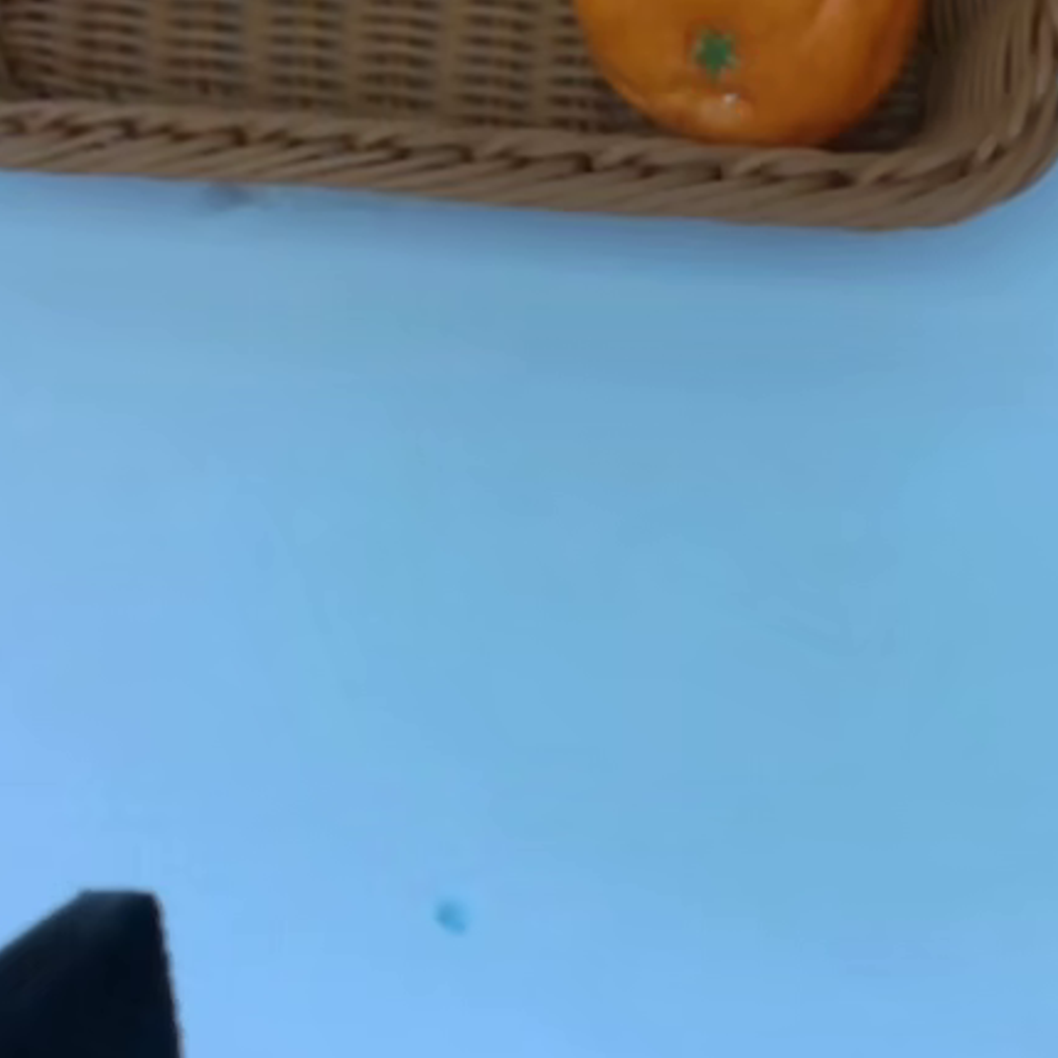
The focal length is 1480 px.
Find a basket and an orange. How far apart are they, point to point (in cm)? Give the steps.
Basket: at (510, 173), depth: about 33.4 cm
Orange: at (741, 35), depth: about 33.3 cm
Difference in the image plane: about 6.0 cm
Depth difference = 33.4 - 33.3 = 0.1 cm
Total distance = sqrt(difference in the image plane^2 + depth difference^2) = sqrt(6.0^2 + 0.1^2) = 6.0 cm
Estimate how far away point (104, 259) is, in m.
0.395
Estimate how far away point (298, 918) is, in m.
0.369
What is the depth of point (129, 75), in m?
0.393
